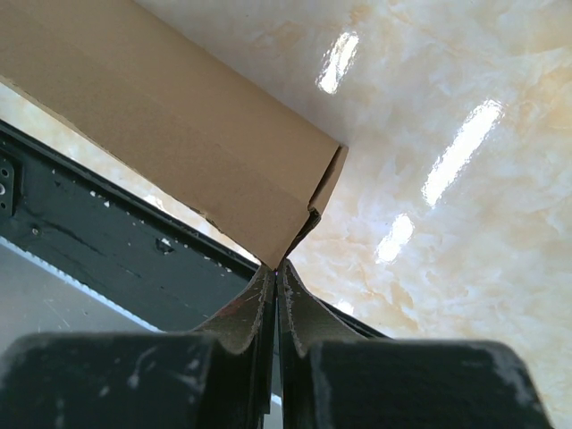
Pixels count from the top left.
The camera is separated from the point at x=381, y=171 by 26 centimeters.
Depth comparison of the point at x=494, y=221 and the point at x=152, y=304: the farther is the point at x=152, y=304.
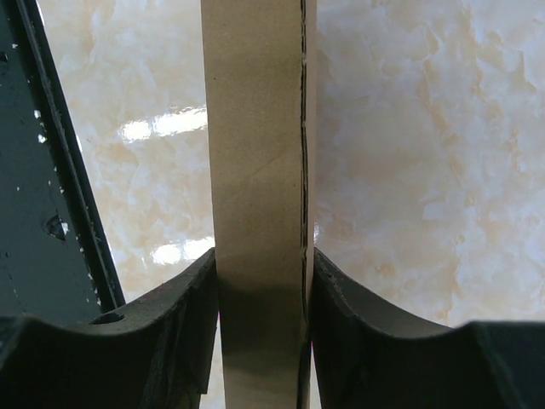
The camera is separated from the point at x=369, y=150 by 23 centimeters.
Depth comparison of the point at x=96, y=253 and the point at x=44, y=36: the farther is the point at x=96, y=253.
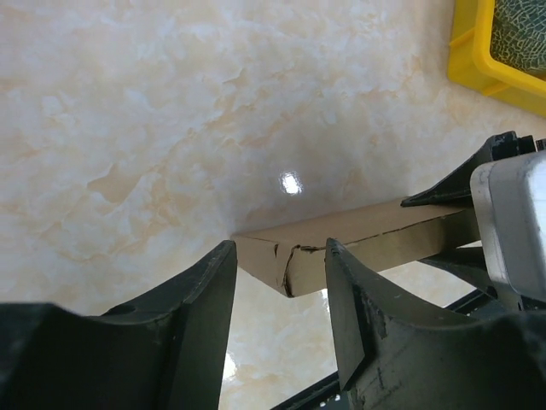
The camera is separated from the point at x=396, y=42 by 38 centimeters.
Depth comparison of the point at x=201, y=370 and the point at x=167, y=332: the farther is the point at x=201, y=370.
